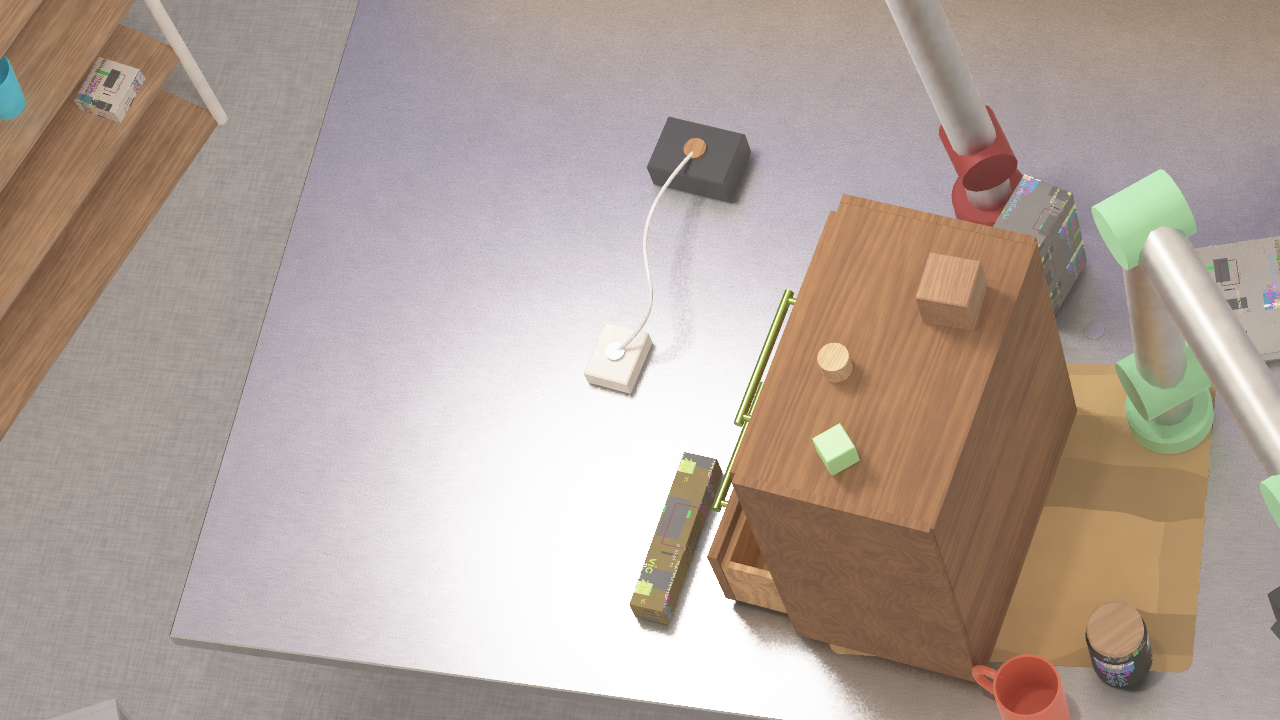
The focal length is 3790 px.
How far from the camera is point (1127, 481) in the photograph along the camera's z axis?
4333 mm

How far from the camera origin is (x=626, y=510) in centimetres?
445.1

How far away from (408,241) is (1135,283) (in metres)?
1.07

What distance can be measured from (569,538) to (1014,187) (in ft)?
2.21

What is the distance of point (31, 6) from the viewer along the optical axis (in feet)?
17.71

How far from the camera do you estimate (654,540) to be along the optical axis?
14.385 ft

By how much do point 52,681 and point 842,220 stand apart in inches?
75.47

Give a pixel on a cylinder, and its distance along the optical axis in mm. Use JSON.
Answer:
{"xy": [834, 362], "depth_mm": 3991}

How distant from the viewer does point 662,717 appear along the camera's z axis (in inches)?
209.82

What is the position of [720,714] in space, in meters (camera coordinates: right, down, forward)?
(0.092, 0.403, 4.314)

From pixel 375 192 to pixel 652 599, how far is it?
0.70 metres

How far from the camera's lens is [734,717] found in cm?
431.2

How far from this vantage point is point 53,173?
5724mm

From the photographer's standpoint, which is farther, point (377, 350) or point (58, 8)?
point (58, 8)

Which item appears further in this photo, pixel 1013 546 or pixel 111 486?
pixel 111 486

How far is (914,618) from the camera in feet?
13.60

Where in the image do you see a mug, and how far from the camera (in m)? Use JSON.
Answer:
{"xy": [1025, 688], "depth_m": 4.240}

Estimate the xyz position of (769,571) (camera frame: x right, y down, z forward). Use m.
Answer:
(0.143, 0.233, 4.178)

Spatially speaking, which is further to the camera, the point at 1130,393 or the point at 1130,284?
the point at 1130,393
